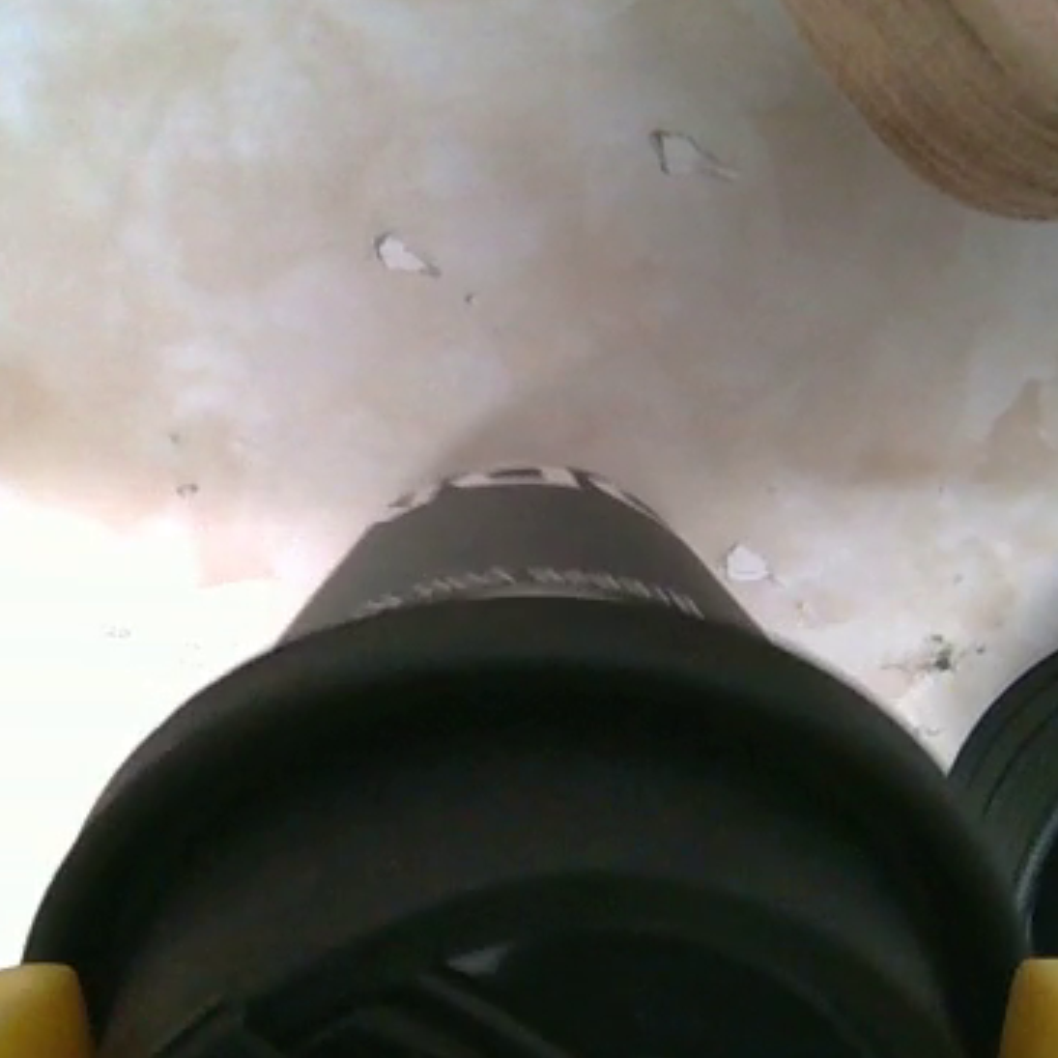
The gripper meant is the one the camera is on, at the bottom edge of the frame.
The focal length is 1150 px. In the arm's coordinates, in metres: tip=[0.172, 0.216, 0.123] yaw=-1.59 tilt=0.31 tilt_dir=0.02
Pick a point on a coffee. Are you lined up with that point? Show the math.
Coffee: pixel (517, 755)
Spot straight below the gripper: (550, 1019)
Offset right in the image ≈ -0.001 m
Offset up in the image ≈ 0.024 m
Image right, in the arm's axes = (cos(yaw), sin(yaw)) = (cos(-1.59), sin(-1.59)) = (-0.019, -1.000)
Image up, in the arm's axes = (-sin(yaw), cos(yaw)) = (1.000, -0.019)
Move = offset right · image right + offset up · image up = -0.001 · (-0.019, -1.000) + 0.024 · (1.000, -0.019) = (0.024, 0.001) m
Target = tip + move = (0.172, 0.216) + (0.024, 0.001) = (0.196, 0.217) m
Distance to move = √(0.024² + 0.001²) = 0.024 m
Lined up (within 0.02 m)? 0.024 ≥ 0.02, so no
